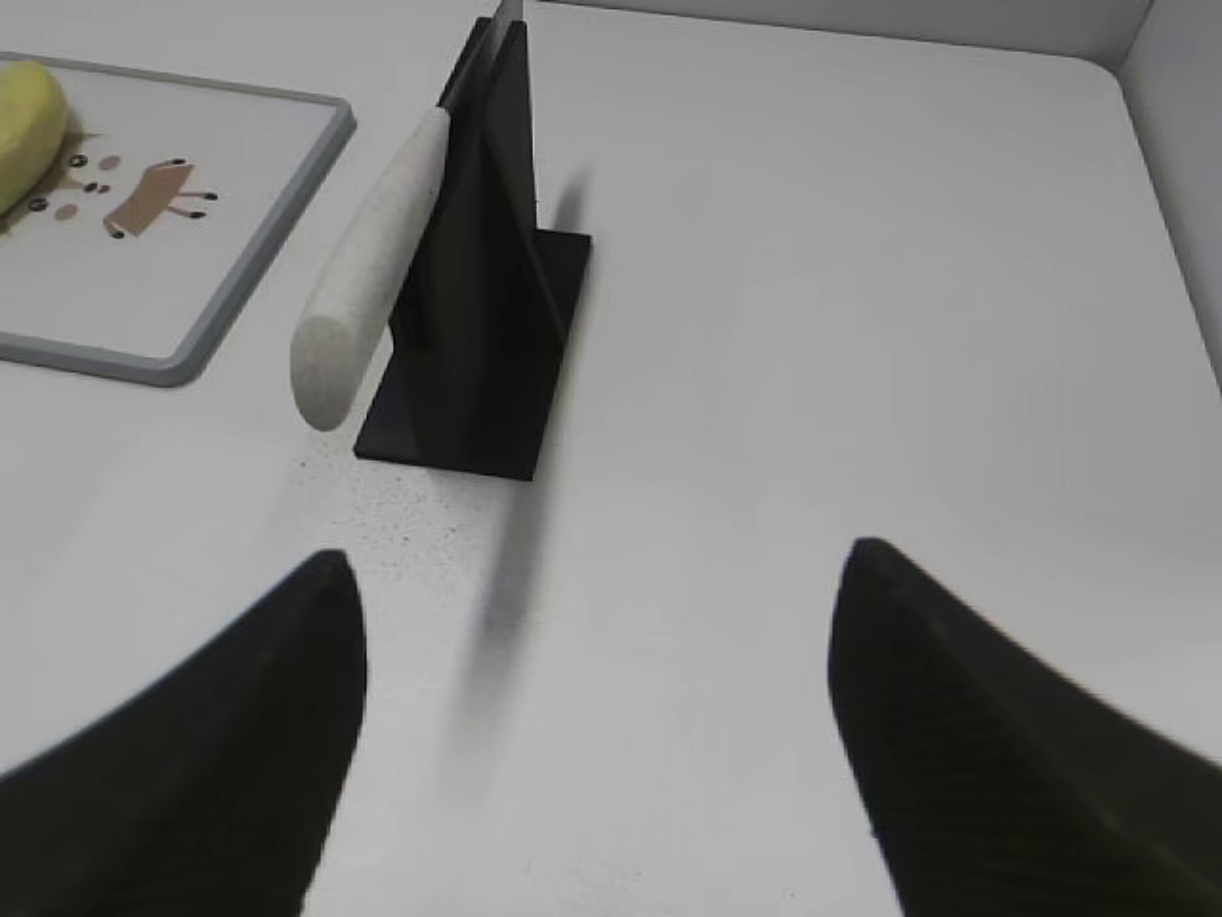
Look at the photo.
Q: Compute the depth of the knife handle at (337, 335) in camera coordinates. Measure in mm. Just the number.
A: 247
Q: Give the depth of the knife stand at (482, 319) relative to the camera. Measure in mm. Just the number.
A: 387
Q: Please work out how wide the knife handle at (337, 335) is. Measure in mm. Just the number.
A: 21
